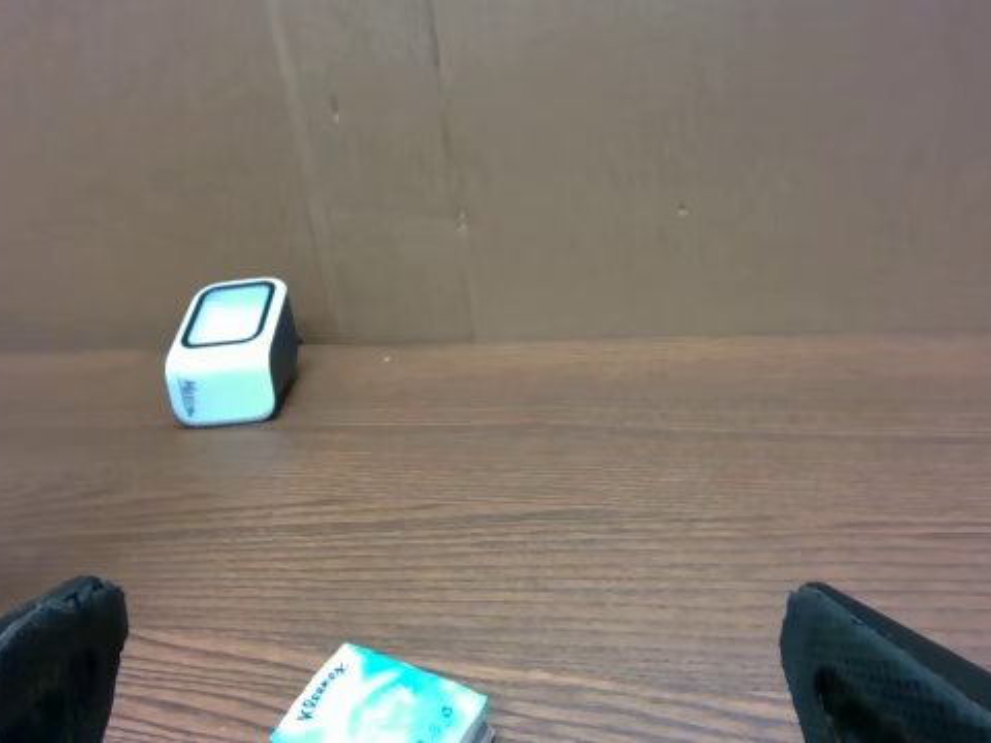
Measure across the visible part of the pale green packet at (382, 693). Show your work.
True size ≈ 7.5 cm
Opposite edges: (302, 693), (482, 693)
Apparent size = 482 − 302 = 180 px
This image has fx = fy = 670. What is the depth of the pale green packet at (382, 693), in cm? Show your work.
Distance from the camera = focal length × true size / apparent size = 670 × 7.5 / 180 = 27.9 cm
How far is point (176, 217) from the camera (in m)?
0.685
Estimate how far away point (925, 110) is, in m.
0.483
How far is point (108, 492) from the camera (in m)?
0.489
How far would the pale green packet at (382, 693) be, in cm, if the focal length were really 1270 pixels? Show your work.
Distance from the camera = focal length × true size / apparent size = 1270 × 7.5 / 180 = 52.9 cm
